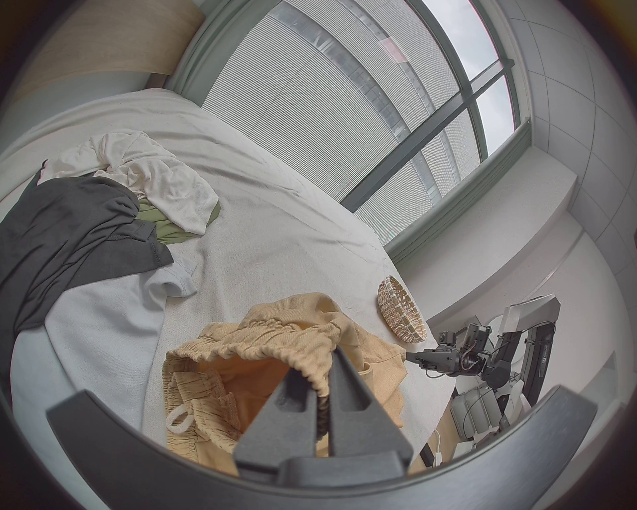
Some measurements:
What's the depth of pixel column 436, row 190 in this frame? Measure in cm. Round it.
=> approx. 149cm
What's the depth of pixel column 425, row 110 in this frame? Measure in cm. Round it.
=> approx. 102cm
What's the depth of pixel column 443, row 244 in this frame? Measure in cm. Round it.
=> approx. 174cm
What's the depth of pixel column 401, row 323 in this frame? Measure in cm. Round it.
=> approx. 49cm
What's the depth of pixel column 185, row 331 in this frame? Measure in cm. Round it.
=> approx. 17cm
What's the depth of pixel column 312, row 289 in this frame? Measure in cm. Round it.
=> approx. 40cm
